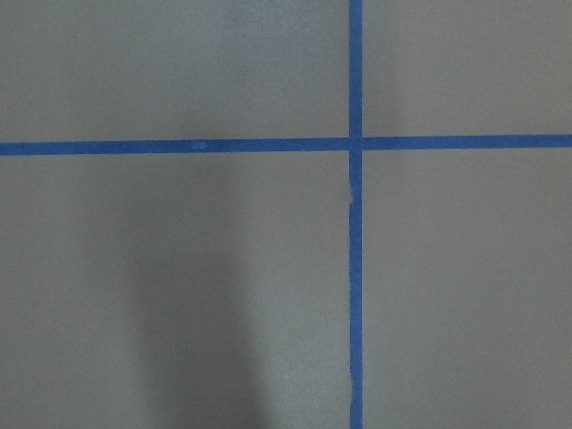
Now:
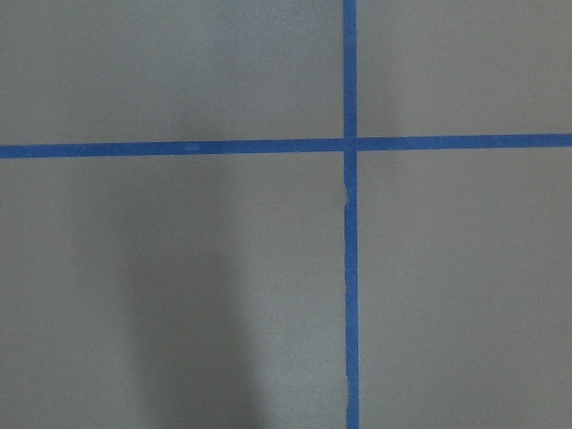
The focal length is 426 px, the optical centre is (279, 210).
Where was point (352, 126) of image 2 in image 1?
[357, 126]
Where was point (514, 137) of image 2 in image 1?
[518, 137]
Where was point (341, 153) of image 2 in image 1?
[346, 152]
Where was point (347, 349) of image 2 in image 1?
[351, 346]
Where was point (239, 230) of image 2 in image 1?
[244, 228]
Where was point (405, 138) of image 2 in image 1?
[410, 138]
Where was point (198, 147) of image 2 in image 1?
[205, 145]
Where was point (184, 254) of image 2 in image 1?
[190, 251]
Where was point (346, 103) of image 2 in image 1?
[352, 103]
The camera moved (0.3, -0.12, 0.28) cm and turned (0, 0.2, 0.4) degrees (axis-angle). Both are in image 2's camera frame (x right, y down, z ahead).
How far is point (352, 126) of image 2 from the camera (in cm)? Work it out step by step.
Match in image 1: (357, 126)
Lens distortion: small
With the camera's turn undone = (357, 126) rotated by (0, -0.2, -0.4) degrees = (355, 126)
Disparity in x = 355 - 352 = 3 px, too small to triangulate
Depth ≈ 32.6 cm
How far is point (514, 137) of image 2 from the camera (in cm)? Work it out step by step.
Match in image 1: (518, 137)
Lens distortion: small
With the camera's turn undone = (518, 137) rotated by (0, -0.2, -0.4) degrees = (516, 135)
Disparity in x = 516 - 514 = 2 px, too small to triangulate
Depth ≈ 32.6 cm
